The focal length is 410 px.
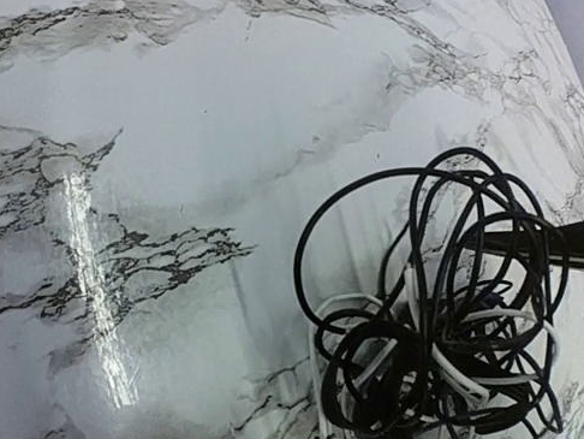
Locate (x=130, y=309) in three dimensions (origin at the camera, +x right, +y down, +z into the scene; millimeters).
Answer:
(-48, 26, 110)

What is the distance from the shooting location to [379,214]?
0.559ft

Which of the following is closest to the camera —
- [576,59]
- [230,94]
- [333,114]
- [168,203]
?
[168,203]

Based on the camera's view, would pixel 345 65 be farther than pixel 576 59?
No

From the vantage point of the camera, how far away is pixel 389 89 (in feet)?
0.640

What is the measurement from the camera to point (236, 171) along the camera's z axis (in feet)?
0.457

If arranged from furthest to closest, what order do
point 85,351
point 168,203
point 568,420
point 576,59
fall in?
point 576,59
point 568,420
point 168,203
point 85,351

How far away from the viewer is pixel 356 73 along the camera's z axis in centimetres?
18.4

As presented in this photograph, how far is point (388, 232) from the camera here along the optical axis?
17.1 centimetres

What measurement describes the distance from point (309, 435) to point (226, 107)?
4.77 inches

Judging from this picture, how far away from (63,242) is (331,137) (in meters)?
0.110

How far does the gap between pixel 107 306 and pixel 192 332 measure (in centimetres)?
2.7

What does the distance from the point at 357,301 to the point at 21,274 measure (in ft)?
0.387

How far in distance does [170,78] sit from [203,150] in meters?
0.029

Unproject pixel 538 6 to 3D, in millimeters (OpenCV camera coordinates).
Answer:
(327, -297, 429)

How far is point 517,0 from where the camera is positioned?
375 mm

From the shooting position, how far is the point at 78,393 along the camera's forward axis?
0.096m

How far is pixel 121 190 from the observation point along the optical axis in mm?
117

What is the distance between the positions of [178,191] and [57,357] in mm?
63

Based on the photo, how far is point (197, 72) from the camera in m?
0.139

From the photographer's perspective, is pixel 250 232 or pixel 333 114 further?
pixel 333 114

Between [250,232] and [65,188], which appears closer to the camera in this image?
[65,188]

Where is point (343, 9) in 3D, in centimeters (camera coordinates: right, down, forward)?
(2.5, -11.0, 19.2)
